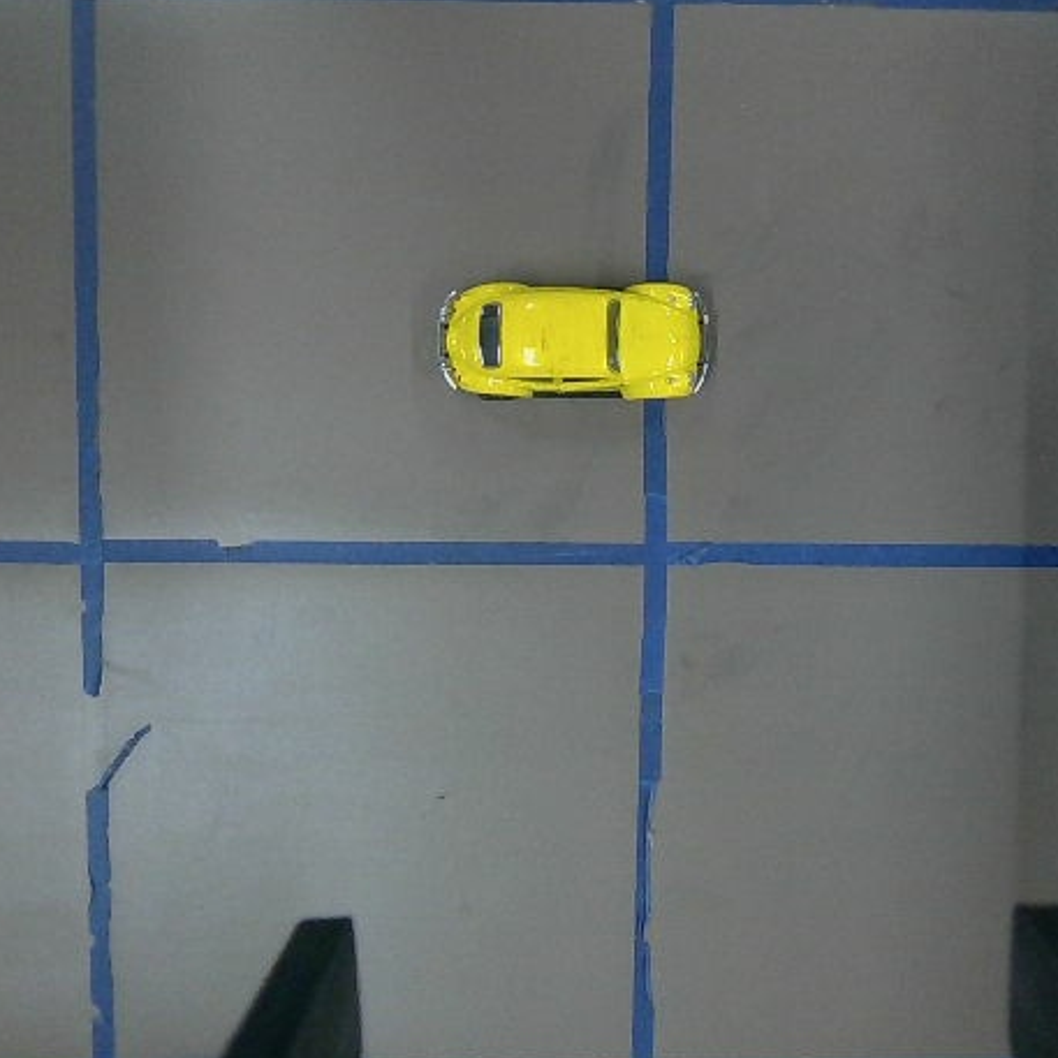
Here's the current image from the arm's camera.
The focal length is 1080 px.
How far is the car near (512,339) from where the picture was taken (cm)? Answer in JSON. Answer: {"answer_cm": 43.2}
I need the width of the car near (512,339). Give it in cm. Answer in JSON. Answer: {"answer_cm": 4.3}
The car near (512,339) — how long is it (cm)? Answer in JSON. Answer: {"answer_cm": 11.4}
